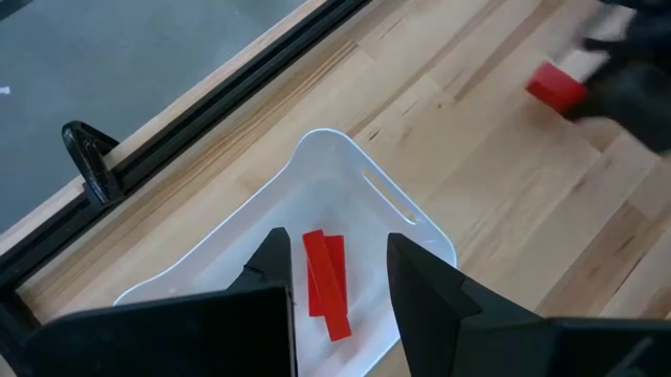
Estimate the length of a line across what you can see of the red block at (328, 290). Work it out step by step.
Actual size ≈ 8.3 cm
Opposite edges: (311, 231), (342, 337)
Apparent size = √((342 - 311)² + (337 - 231)²) = 110 px
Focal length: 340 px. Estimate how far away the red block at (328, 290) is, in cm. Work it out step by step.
Depth = focal length · actual size / apparent size = 340 · 8.3 / 110 = 25.7 cm
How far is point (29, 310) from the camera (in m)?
0.269
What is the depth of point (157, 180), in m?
0.297
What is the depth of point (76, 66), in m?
1.144
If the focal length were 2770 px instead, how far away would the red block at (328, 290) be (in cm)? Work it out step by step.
Depth = focal length · actual size / apparent size = 2770 · 8.3 / 110 = 209.0 cm
